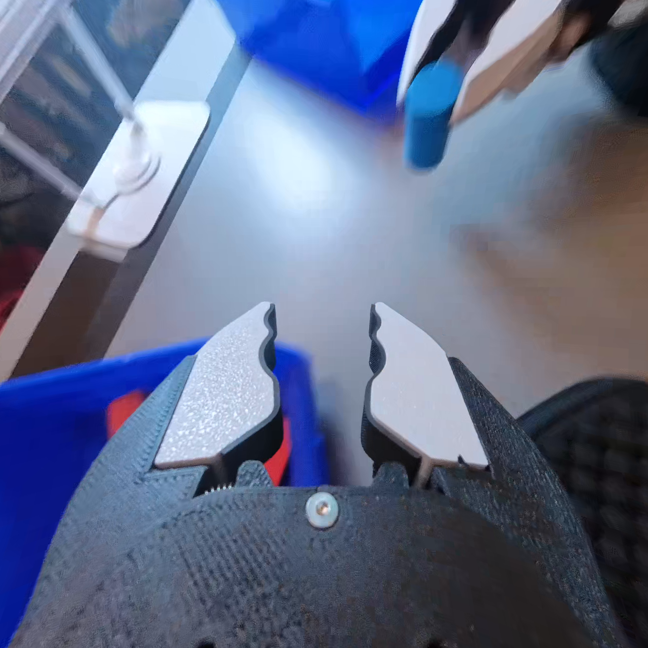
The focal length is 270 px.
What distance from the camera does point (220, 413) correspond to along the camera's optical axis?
0.237ft

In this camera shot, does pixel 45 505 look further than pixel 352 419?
Yes

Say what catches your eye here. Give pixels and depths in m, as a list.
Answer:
- blue plastic bin [52,438]: 0.274 m
- grey table [315,210]: 0.289 m

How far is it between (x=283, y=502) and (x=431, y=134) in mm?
214

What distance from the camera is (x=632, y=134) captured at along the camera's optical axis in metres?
0.224

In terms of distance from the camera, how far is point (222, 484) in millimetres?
65

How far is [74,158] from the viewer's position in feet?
5.139

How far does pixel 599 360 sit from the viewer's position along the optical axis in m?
0.191

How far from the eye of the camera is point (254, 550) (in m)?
0.045

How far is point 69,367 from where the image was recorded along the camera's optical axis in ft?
1.064

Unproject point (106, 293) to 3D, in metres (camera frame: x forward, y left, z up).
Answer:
(0.340, 0.272, 0.039)

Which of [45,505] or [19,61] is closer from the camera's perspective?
[19,61]

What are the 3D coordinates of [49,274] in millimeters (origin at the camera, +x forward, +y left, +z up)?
(378, 382, 68)

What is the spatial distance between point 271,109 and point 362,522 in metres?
0.437

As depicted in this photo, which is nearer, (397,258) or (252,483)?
(252,483)

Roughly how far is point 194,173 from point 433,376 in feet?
1.306

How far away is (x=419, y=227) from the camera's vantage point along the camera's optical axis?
253mm

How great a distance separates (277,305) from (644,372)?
282 mm
